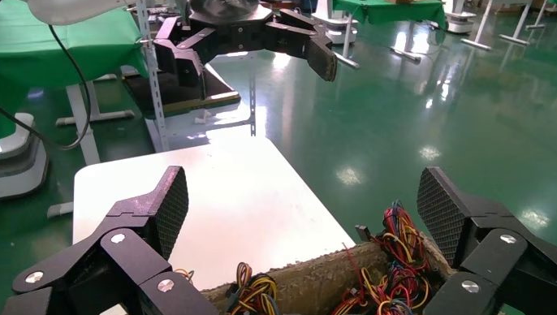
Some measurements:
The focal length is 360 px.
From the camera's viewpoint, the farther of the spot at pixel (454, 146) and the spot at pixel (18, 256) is the spot at pixel (454, 146).
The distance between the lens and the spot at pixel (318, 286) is 0.43 metres.
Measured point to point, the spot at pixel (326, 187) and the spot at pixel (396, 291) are 1.54 metres apart.
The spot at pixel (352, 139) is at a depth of 2.33 metres.
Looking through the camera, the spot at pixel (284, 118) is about 2.58 metres away.
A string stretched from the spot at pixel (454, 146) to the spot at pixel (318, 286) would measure 2.14 metres.
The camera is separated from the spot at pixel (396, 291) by 0.39 metres.
